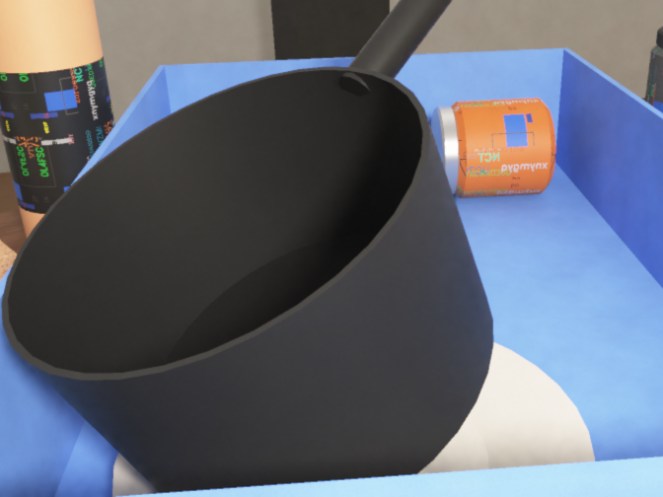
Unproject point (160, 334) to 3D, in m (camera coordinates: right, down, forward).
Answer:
(-0.097, 0.049, 0.457)

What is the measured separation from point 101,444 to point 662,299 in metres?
0.387

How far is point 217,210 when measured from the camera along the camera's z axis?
46.3 cm

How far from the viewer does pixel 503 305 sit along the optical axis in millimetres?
563

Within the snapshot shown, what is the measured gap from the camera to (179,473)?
0.325 m

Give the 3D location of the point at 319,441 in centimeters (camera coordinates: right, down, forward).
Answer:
(-0.5, 7.4, 30.8)

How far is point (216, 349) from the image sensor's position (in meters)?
0.272

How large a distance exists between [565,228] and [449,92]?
0.652 feet

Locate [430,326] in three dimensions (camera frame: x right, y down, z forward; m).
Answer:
(0.040, 0.031, 0.317)

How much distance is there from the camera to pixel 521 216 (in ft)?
2.304

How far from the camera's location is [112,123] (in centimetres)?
67.2

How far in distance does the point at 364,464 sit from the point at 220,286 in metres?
0.190

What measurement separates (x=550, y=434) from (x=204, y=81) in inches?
20.01

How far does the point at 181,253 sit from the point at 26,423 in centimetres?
12.6

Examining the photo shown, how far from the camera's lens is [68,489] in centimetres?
41.7

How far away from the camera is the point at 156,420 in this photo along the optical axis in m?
0.295

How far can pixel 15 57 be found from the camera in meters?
0.605
